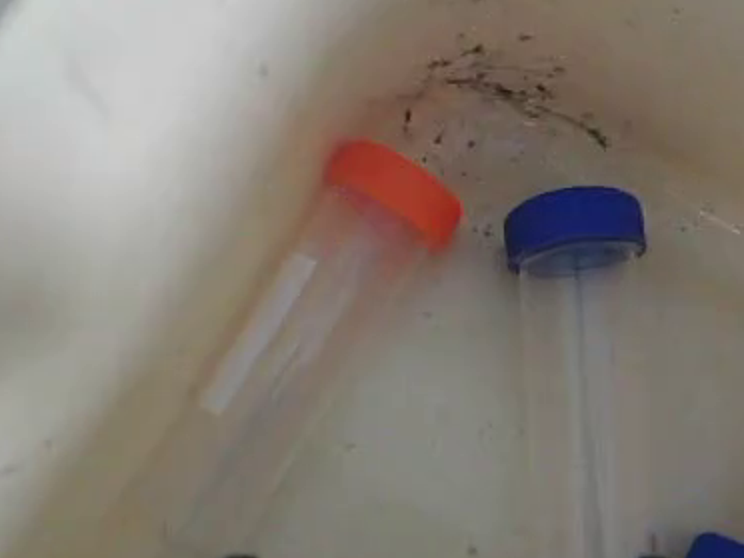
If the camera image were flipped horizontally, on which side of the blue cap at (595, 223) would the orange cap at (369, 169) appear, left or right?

right

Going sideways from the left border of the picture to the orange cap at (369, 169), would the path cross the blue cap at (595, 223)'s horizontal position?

no

